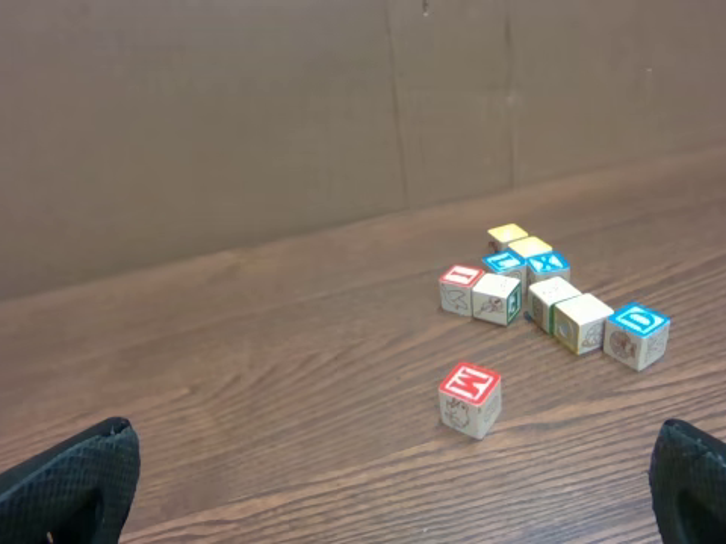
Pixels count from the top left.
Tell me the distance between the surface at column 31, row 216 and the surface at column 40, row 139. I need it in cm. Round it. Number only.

9

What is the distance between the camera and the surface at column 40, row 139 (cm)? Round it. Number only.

54

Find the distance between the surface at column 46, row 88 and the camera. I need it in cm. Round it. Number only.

52

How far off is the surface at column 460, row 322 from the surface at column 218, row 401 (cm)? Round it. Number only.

20

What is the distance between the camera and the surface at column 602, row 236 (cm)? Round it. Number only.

50

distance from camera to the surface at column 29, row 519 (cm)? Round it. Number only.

7

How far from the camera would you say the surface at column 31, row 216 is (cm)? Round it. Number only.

57

